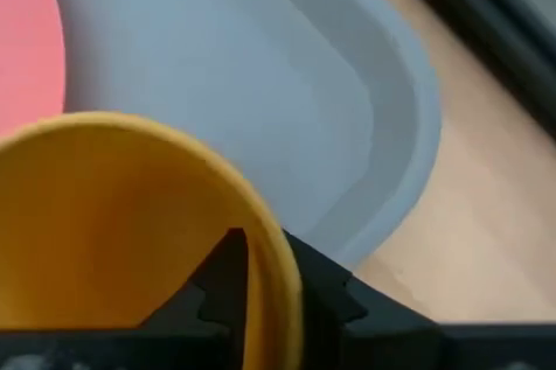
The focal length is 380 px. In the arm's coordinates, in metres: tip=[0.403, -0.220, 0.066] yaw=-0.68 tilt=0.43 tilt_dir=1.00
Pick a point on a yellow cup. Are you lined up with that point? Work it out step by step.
Yellow cup: pixel (75, 224)
Spot straight below the gripper: (253, 234)
Gap right in the image ≈ -0.058 m
Gap up in the image ≈ 0.005 m
Image right, in the arm's axes = (cos(yaw), sin(yaw)) = (cos(-0.68), sin(-0.68)) = (0.778, -0.629)
Image up, in the arm's axes = (-sin(yaw), cos(yaw)) = (0.629, 0.778)
Move = gap right × image right + gap up × image up = -0.058 × (0.778, -0.629) + 0.005 × (0.629, 0.778) = (-0.042, 0.040) m
Target = tip + move = (0.403, -0.220) + (-0.042, 0.040) = (0.361, -0.180) m
Distance to move = √((-0.042)² + 0.040²) = 0.058 m
Lined up (within 0.02 m)? 0.058 ≥ 0.02, so no
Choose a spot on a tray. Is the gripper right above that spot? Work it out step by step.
Tray: pixel (272, 61)
Spot straight below the gripper: (253, 234)
Gap right in the image ≈ 0.008 m
Gap up in the image ≈ 0.076 m
Image right, in the arm's axes = (cos(yaw), sin(yaw)) = (cos(-0.68), sin(-0.68)) = (0.778, -0.629)
Image up, in the arm's axes = (-sin(yaw), cos(yaw)) = (0.629, 0.778)
Move = gap right × image right + gap up × image up = 0.008 × (0.778, -0.629) + 0.076 × (0.629, 0.778) = (0.054, 0.054) m
Target = tip + move = (0.403, -0.220) + (0.054, 0.054) = (0.457, -0.166) m
Distance to move = √(0.054² + 0.054²) = 0.076 m
Lined up (within 0.02 m)? 0.076 ≥ 0.02, so no
